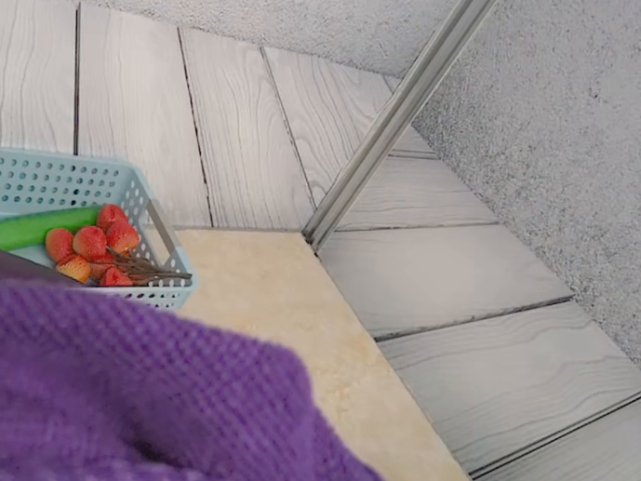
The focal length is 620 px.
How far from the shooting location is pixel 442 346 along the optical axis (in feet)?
3.08

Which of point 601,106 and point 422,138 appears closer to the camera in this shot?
point 601,106

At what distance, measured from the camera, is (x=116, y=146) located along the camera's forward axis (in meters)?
0.74

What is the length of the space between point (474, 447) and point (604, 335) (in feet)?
0.64

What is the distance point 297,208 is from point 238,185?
0.439 feet

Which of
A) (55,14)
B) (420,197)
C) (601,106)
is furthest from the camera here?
(420,197)

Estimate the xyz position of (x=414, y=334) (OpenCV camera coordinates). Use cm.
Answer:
(12.2, 13.0, 95.9)

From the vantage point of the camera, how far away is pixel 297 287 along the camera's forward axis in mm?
927

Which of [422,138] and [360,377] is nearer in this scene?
[360,377]

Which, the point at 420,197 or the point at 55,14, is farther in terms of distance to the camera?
the point at 420,197

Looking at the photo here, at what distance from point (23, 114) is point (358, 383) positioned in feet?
1.71

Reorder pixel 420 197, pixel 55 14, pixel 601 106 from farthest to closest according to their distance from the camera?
pixel 420 197, pixel 601 106, pixel 55 14

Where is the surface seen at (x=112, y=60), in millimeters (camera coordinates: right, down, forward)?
(-229, -186, 680)

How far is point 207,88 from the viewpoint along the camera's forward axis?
2.600 ft

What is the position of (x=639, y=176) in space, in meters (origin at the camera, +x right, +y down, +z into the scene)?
(0.327, -0.058, 0.830)

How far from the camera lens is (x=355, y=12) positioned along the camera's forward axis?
0.86 metres

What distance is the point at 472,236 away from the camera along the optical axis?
950mm

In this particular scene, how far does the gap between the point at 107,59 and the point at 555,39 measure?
534 millimetres

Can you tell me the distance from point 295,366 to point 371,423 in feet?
2.50

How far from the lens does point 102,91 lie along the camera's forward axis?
2.266 feet

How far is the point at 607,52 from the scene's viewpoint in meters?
0.85

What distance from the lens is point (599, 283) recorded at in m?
0.86

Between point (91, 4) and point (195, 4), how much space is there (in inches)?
4.88
